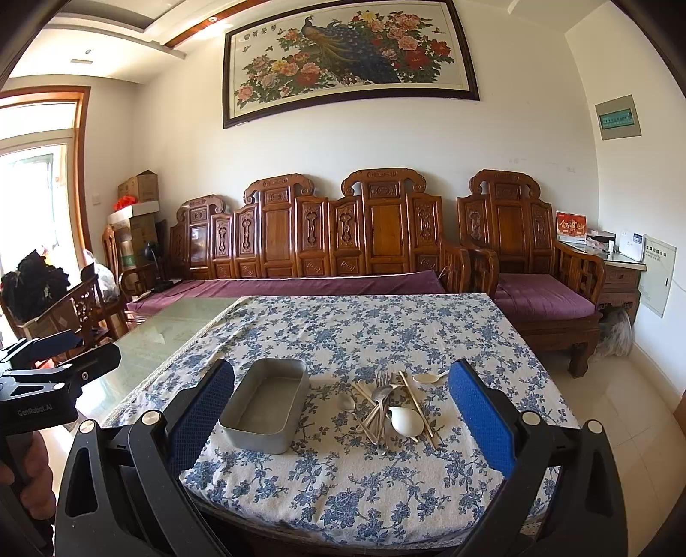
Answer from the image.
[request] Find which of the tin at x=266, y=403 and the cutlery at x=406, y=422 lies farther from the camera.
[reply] The tin, I'd say.
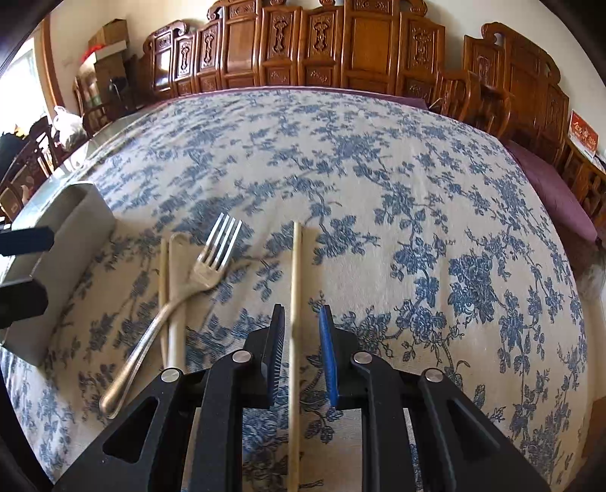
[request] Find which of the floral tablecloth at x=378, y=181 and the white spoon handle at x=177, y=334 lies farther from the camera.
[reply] The floral tablecloth, I'd say.
